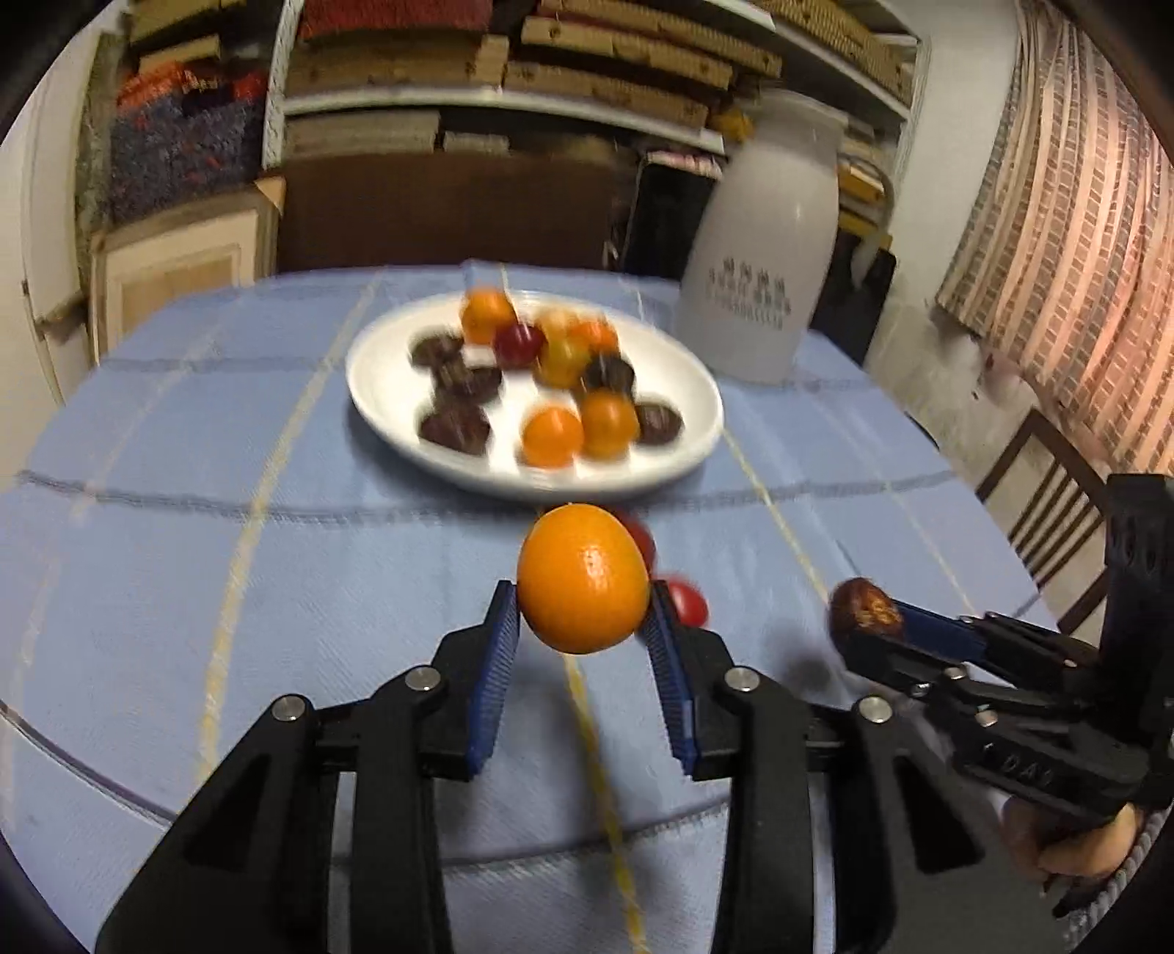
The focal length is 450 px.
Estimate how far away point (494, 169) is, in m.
0.869
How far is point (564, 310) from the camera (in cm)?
36.9
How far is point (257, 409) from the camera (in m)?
0.257
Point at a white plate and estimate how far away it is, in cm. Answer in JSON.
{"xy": [389, 392], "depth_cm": 27.6}
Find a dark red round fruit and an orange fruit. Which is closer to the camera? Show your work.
Dark red round fruit: at (519, 343), depth: about 31.3 cm
Orange fruit: at (580, 568), depth: about 11.1 cm
Compare the depths: 11.1 < 31.3
Answer: orange fruit
